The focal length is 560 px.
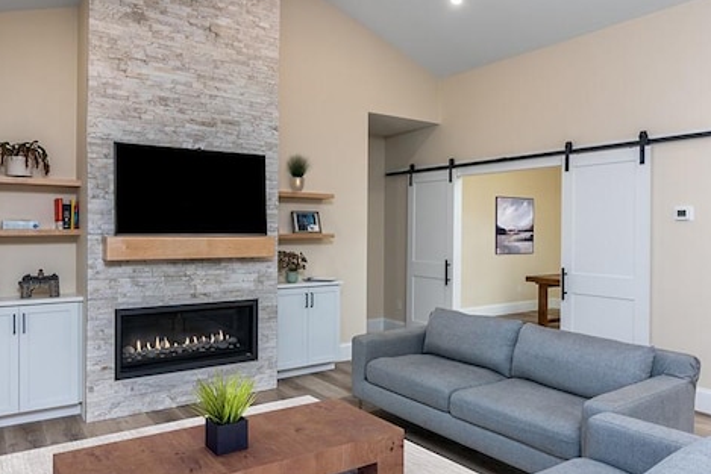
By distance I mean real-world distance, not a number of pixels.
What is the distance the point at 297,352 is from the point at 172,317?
4.42 feet

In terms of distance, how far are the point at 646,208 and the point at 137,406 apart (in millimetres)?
4565

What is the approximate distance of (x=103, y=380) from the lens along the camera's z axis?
14.1 feet

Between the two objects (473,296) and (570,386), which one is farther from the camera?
(473,296)

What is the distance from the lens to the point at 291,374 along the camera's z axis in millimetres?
5515

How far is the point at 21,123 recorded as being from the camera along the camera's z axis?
14.4ft

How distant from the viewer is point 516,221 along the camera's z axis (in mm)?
9374

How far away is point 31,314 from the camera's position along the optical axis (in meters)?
4.11

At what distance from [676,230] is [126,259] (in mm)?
4445

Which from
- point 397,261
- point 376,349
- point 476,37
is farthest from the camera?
point 397,261

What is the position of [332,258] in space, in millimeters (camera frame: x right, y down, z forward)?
(-249, 234, 6152)

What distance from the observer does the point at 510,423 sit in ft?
10.3

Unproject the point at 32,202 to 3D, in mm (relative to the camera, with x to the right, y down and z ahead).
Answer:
(-2568, -276, 4464)

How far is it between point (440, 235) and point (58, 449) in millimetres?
4803

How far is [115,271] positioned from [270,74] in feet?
7.25

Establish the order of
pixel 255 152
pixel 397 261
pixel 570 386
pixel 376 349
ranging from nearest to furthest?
pixel 570 386, pixel 376 349, pixel 255 152, pixel 397 261

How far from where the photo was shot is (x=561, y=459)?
9.45 ft

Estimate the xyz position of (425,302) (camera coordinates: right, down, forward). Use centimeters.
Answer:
(91, 85, 735)

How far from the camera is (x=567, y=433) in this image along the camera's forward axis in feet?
9.36

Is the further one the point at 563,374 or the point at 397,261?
the point at 397,261

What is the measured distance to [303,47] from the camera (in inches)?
234

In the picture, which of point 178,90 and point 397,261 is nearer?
point 178,90

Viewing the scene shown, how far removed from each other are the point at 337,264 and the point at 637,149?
312cm
